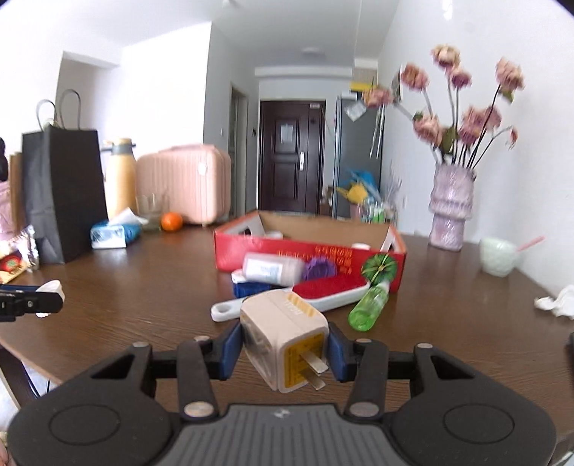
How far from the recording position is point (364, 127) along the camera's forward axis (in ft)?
9.890

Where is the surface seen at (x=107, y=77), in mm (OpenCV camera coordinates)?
(-2398, -2199, 2816)

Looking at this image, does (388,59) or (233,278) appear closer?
(233,278)

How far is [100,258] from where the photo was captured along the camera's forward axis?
1.733 ft

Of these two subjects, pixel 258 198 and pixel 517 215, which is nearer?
pixel 517 215

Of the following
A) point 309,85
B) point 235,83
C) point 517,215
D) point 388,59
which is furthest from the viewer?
point 309,85

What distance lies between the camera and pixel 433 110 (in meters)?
1.325

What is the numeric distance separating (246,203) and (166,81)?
2.449 meters

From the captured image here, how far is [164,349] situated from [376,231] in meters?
0.512

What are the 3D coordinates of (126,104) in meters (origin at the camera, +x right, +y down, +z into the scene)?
(-2.006, -1.686, 2.871)

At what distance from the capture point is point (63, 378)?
0.188 m

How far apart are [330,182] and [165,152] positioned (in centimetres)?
430.6

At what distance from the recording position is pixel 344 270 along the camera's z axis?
0.437 meters

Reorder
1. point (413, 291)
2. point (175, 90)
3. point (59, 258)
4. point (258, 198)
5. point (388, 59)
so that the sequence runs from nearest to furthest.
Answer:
1. point (413, 291)
2. point (59, 258)
3. point (388, 59)
4. point (175, 90)
5. point (258, 198)

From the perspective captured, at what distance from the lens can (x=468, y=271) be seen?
529 mm

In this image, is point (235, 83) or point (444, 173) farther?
point (235, 83)

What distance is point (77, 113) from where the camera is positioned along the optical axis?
9.795 ft

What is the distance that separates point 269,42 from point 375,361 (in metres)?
4.126

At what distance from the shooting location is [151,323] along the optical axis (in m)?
0.315

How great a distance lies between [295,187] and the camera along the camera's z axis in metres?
5.018

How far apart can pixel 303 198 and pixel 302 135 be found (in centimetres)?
114.3

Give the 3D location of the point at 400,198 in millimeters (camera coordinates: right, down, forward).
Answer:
(910, -295, 2126)

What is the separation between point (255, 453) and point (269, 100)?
207.81 inches
